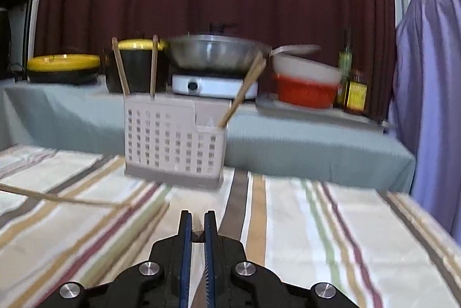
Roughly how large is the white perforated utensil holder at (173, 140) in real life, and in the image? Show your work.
Physical size ≈ 15.3 cm
Opposite edges: (168, 183), (177, 96)
Apparent size = √((177 − 168)² + (183 − 96)²) = 87 px
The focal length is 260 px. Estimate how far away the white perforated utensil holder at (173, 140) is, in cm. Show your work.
Distance = focal length × physical size ÷ apparent size = 260 × 15.3 ÷ 87 = 45.7 cm
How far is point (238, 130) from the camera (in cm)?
57.2
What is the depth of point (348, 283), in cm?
21.8
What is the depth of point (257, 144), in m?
0.558
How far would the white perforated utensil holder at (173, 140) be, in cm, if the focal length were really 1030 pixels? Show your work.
Distance = focal length × physical size ÷ apparent size = 1030 × 15.3 ÷ 87 = 181.1 cm
